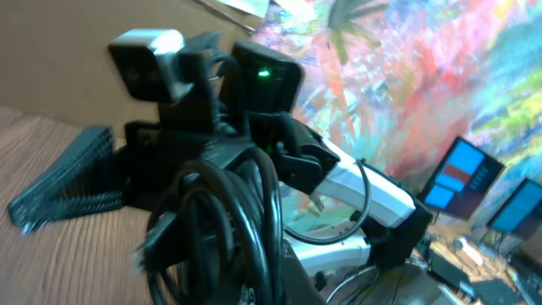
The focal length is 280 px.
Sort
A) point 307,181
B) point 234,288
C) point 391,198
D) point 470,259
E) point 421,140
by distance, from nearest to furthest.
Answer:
point 234,288 < point 307,181 < point 391,198 < point 421,140 < point 470,259

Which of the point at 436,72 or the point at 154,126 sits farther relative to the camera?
the point at 436,72

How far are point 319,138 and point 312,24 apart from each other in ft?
2.071

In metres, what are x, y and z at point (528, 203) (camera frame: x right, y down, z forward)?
(1.481, 0.293, 1.570)

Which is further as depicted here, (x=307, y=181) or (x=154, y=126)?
(x=307, y=181)

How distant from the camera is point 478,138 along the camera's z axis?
1436 mm

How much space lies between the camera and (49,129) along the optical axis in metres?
0.677

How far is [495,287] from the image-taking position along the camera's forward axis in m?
1.251

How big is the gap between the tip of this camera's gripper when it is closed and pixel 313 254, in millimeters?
334

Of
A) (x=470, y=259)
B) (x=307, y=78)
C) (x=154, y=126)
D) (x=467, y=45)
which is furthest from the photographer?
(x=470, y=259)

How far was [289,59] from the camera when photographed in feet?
0.812

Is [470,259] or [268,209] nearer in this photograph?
[268,209]

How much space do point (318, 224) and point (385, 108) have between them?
623 mm

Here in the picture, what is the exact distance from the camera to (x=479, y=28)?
1045 millimetres

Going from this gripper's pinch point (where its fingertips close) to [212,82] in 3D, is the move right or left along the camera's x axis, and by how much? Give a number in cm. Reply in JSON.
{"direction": "left", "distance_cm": 4.0}

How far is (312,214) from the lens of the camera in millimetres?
1287

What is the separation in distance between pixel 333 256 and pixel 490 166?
135.0 centimetres

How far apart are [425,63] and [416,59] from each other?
52 millimetres

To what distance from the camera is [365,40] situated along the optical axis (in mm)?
912

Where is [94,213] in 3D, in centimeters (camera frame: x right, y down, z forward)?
(-12.4, 4.3, 19.1)

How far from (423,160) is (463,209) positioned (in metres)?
0.356

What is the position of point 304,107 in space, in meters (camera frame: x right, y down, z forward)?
(0.115, -0.162, 0.974)

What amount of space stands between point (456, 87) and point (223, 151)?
1.343 m

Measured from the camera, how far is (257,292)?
0.216 ft

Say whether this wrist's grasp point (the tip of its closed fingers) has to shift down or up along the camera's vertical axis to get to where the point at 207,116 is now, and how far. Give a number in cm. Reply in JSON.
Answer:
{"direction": "up", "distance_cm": 6.0}

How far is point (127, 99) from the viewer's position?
75.1cm

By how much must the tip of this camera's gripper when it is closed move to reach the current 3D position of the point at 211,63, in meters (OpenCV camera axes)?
(-0.040, -0.094, 0.089)
